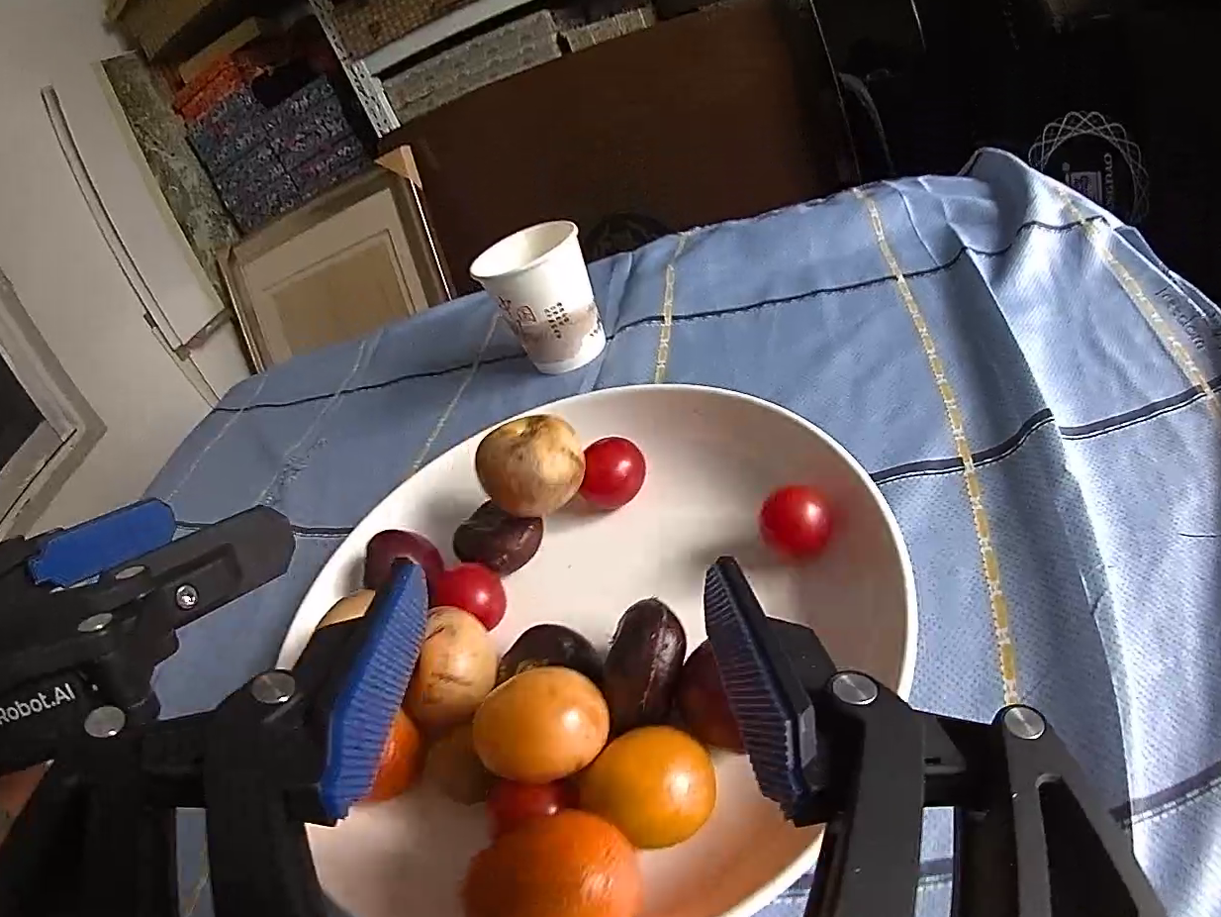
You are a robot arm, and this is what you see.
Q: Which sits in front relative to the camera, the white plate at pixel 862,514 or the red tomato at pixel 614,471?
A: The white plate.
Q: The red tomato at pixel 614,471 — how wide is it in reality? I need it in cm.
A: 2.7 cm.
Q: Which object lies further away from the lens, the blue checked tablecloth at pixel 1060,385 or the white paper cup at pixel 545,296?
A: The white paper cup.
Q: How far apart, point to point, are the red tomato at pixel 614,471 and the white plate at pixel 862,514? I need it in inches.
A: 4.3 in.
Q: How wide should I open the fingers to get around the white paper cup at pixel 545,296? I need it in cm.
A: 5.9 cm.
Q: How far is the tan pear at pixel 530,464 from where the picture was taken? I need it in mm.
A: 253 mm.
